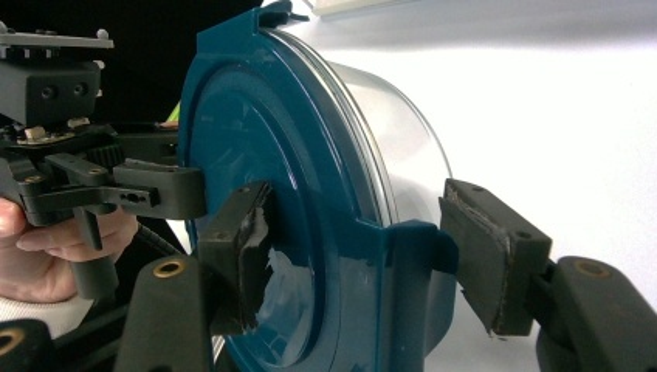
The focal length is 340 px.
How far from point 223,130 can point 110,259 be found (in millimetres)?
160

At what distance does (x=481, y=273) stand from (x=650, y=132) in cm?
12.8

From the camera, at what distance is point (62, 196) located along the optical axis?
14.5 cm

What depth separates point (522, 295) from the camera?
6.7 cm

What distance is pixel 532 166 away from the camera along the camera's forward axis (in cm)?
16.7

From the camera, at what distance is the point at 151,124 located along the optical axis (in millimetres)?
228

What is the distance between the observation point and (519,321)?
0.07m

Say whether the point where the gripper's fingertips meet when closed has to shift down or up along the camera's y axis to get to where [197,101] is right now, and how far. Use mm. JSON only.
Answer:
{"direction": "up", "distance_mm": 47}

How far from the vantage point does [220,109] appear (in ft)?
0.44

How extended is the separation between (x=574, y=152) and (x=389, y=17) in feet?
0.63

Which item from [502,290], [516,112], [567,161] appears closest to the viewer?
[502,290]

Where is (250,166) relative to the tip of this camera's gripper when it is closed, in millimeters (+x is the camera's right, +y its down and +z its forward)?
(-35, -13, 1)

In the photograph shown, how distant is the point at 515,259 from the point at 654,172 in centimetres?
11.9

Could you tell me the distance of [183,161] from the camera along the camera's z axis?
18.3 centimetres

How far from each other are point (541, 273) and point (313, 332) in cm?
5.5

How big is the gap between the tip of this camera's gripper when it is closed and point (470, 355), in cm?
10.2

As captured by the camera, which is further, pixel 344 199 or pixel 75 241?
pixel 75 241

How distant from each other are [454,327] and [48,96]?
9.70 inches

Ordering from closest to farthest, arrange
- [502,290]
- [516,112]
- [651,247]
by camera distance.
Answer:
[502,290] < [651,247] < [516,112]

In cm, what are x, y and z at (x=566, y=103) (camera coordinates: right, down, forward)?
(11.9, -4.1, 16.7)

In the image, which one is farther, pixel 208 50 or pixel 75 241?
pixel 75 241

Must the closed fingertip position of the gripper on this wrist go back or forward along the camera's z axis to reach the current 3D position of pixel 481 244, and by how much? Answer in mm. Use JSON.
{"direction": "back", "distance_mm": 38}

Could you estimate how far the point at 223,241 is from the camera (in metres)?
0.07

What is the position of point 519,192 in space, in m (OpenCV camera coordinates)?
(0.095, 0.004, 0.167)

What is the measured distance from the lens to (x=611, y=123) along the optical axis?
0.15 metres

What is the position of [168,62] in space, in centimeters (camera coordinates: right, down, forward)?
(-48.9, -37.6, 102.6)

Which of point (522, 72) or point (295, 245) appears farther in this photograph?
point (522, 72)
